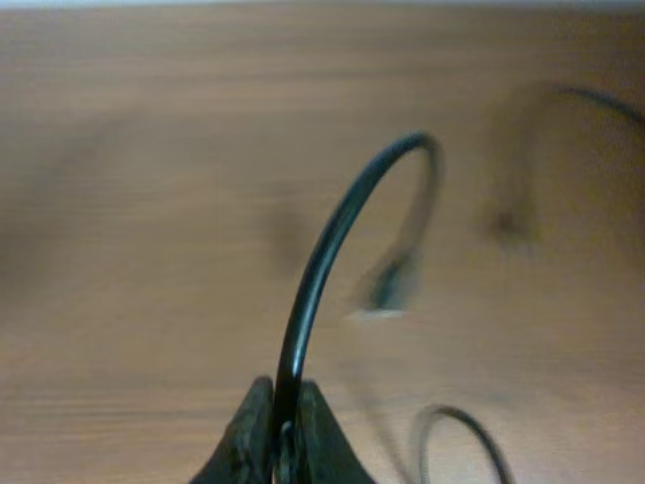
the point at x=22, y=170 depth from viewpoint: 34.1 cm
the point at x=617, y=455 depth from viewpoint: 33.4 cm
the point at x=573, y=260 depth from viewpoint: 39.4 cm
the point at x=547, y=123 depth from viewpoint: 45.5 cm
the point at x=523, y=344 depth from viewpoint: 35.5 cm
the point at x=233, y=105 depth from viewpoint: 40.0 cm
